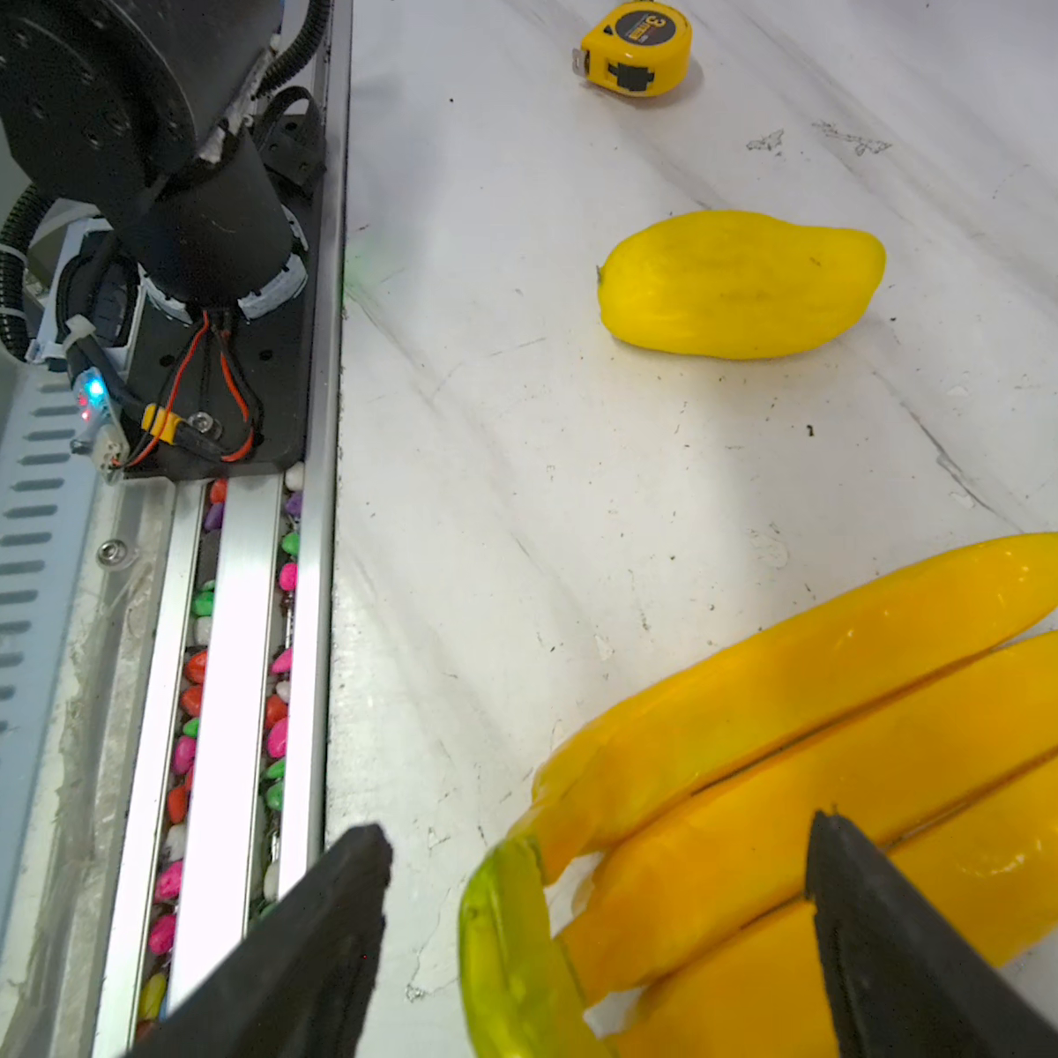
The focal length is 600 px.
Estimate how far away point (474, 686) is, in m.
0.22
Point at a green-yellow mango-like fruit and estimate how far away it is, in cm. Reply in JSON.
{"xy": [729, 284], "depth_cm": 24.2}
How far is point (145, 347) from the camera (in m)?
0.25
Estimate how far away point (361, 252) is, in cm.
29.4
